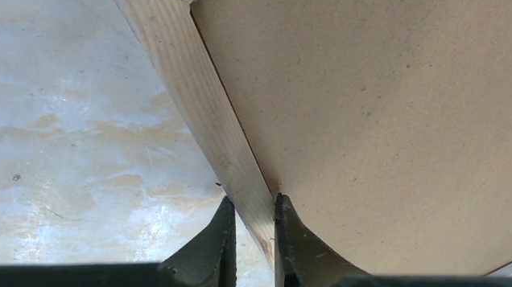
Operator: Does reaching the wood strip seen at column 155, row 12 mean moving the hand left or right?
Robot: left
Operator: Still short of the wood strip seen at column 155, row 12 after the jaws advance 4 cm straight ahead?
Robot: nope
